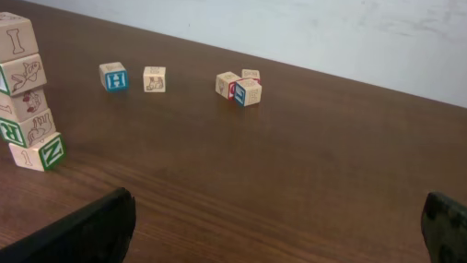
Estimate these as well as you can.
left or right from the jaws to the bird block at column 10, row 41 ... Left
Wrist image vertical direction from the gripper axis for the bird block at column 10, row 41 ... Up
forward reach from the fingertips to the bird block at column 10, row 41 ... 16.1 cm
